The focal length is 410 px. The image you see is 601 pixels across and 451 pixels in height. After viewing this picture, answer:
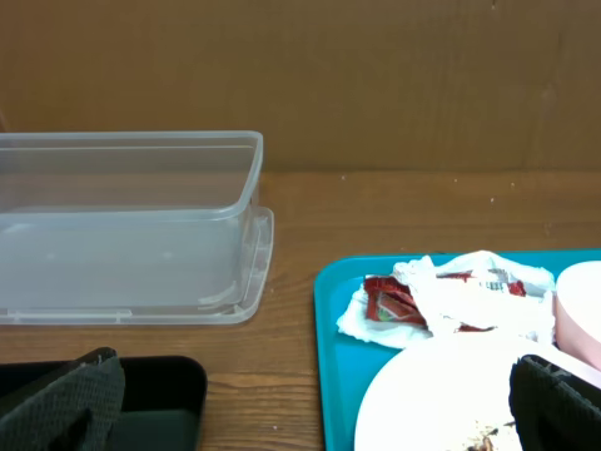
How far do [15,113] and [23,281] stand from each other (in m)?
0.361

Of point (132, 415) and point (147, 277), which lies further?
point (147, 277)

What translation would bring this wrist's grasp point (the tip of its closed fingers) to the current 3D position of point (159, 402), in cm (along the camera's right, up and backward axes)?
(-9.6, -8.3, -17.6)

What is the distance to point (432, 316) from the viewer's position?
0.981ft

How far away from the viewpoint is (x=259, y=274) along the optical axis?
1.276 ft

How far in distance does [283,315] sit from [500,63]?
44.5 centimetres

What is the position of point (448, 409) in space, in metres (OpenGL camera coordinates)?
(0.093, -0.115, -0.248)

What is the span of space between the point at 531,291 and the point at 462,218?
15.8cm

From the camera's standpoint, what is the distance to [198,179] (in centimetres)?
46.8

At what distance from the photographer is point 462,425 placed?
0.238 metres

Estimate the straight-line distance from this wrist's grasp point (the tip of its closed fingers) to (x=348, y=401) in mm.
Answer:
196

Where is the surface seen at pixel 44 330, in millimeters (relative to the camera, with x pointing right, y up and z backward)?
(-210, -86, -341)

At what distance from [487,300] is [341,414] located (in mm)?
145

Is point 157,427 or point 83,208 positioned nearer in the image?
point 157,427

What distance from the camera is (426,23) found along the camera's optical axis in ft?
1.665

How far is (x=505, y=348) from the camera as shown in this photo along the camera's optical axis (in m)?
0.271

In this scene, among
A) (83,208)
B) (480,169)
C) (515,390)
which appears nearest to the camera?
(515,390)

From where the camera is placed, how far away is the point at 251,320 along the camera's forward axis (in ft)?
1.136

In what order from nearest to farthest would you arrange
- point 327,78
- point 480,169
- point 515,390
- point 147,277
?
point 515,390 → point 147,277 → point 327,78 → point 480,169

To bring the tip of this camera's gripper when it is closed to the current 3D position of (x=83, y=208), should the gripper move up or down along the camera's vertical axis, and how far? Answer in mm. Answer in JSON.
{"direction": "up", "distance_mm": 54}

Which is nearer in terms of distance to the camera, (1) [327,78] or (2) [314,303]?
(2) [314,303]

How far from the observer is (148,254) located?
333 millimetres

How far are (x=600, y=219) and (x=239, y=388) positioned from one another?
46.8cm

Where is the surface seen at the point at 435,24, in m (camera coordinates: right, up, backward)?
(0.171, 0.256, -0.508)

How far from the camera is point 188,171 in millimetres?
461

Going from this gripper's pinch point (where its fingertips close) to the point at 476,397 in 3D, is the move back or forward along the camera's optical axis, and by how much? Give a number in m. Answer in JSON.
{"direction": "forward", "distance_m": 0.157}
